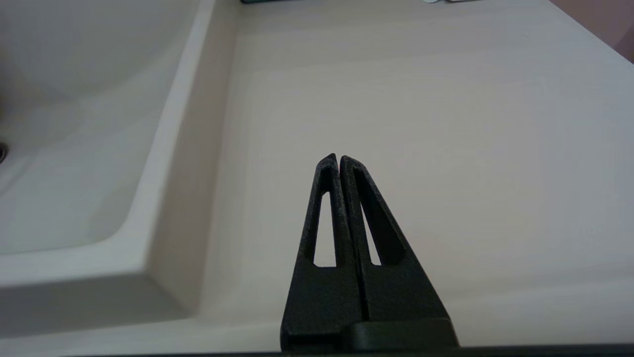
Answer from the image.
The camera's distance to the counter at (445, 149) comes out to 240 mm.
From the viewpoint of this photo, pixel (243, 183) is 240 mm away.
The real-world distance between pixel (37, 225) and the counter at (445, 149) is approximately 337 mm.
